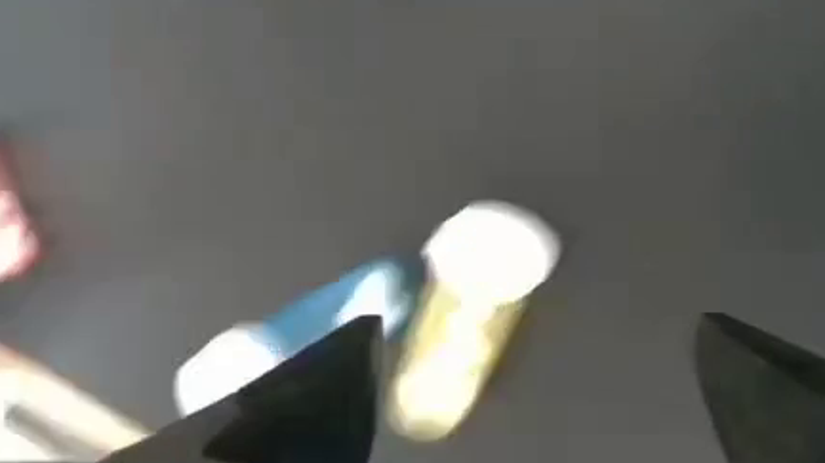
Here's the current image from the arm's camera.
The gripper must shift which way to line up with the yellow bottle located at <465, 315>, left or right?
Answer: Left, that's it.
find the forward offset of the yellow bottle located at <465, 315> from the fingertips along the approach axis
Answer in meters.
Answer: About 0.043 m along the axis.
